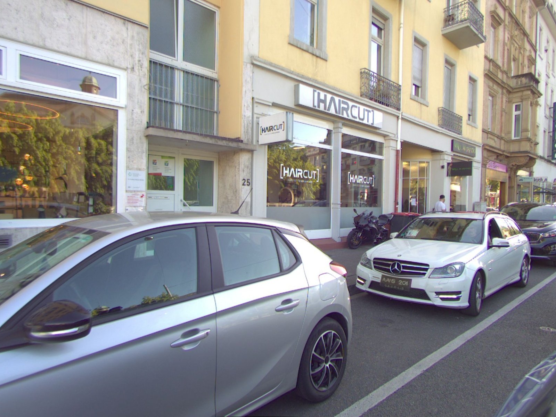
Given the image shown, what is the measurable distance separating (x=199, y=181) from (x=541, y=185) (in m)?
31.3

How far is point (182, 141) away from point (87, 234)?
5.46m

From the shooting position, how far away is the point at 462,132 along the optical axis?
53.5ft

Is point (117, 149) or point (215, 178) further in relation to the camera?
point (215, 178)

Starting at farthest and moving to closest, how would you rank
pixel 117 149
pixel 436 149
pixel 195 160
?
pixel 436 149, pixel 195 160, pixel 117 149

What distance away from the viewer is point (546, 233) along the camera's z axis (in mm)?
9093

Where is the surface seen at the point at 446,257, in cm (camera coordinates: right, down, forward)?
(237, 66, 502)

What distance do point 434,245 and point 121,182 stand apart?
5.23 meters

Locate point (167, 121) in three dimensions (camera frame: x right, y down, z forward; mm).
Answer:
(-2401, -1814, 7332)

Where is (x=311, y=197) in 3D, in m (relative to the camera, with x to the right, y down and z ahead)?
(1.54, -0.48, 16.42)

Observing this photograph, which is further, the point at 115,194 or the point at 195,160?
the point at 195,160

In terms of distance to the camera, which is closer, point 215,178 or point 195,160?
point 215,178

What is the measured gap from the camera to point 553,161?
3136 centimetres

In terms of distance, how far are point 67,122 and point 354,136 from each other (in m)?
8.55

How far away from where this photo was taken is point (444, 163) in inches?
612

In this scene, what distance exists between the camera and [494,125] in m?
20.4

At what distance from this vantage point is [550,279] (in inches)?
294

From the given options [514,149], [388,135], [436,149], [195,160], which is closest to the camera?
[195,160]

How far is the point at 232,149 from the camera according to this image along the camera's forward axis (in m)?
7.85

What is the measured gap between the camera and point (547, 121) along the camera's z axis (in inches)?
1148

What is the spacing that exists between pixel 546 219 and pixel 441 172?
248 inches

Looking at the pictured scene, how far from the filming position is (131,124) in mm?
5915

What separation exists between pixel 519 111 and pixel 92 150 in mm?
24118
